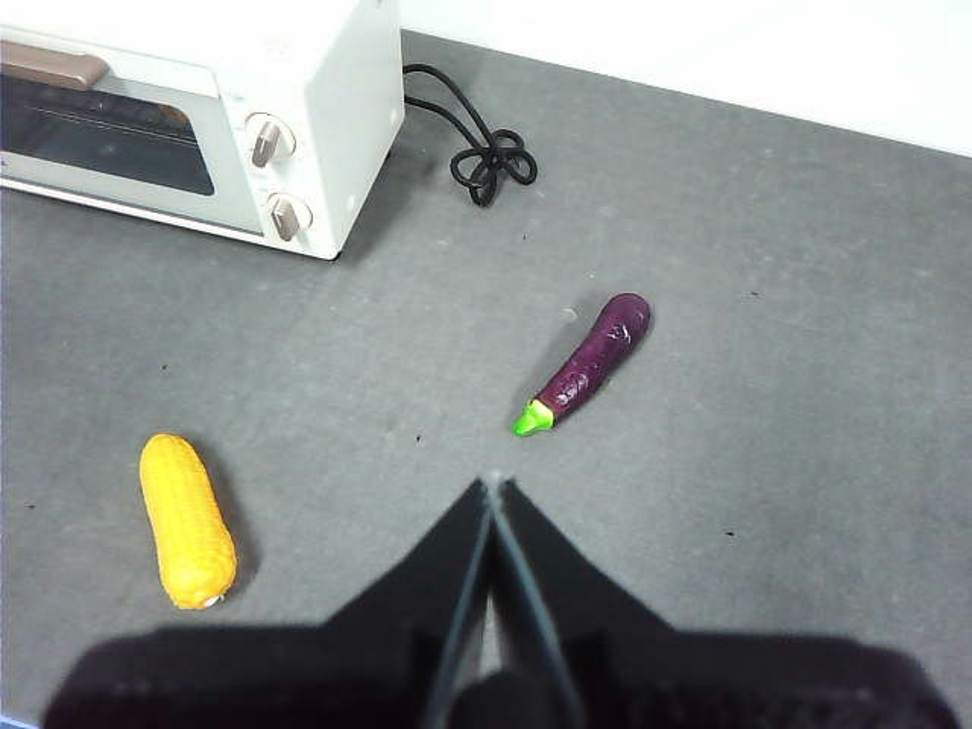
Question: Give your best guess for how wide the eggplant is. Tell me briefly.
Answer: Roughly 0.033 meters.

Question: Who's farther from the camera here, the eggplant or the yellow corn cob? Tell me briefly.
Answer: the eggplant

